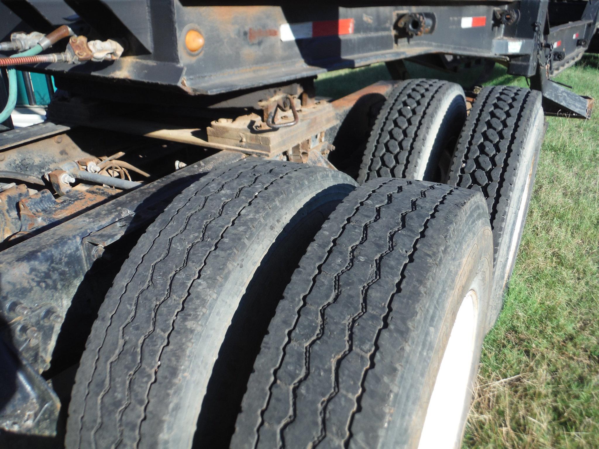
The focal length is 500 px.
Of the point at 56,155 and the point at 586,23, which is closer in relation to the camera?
the point at 56,155

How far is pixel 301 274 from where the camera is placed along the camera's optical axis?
1.48m

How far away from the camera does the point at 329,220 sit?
1.65 metres

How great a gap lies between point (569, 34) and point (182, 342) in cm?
690

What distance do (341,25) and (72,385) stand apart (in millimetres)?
2298

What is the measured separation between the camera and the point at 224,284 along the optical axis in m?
1.48

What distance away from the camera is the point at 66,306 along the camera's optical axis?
169 cm

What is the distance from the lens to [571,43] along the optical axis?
6715 millimetres

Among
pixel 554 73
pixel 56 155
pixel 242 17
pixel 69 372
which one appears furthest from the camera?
pixel 554 73

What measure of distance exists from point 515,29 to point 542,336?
320 cm

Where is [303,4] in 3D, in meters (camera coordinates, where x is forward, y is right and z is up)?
(2.55, 0.02, 1.11)

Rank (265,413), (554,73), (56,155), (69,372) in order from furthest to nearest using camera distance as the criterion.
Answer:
(554,73) > (56,155) > (69,372) > (265,413)

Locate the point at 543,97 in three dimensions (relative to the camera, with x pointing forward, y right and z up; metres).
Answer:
(5.64, 2.74, 1.42)

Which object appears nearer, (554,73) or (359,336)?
(359,336)

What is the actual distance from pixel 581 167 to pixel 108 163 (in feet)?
14.6

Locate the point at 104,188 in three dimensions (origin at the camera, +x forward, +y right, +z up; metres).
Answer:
(2.52, -0.98, 0.18)

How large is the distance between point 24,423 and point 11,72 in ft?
8.28

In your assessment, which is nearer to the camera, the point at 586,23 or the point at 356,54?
the point at 356,54

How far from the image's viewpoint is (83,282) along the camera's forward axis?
5.74ft

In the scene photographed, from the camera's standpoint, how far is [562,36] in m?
6.09

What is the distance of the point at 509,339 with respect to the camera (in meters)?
2.79

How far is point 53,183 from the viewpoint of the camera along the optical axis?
2664 millimetres

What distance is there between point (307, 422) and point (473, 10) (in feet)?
13.0
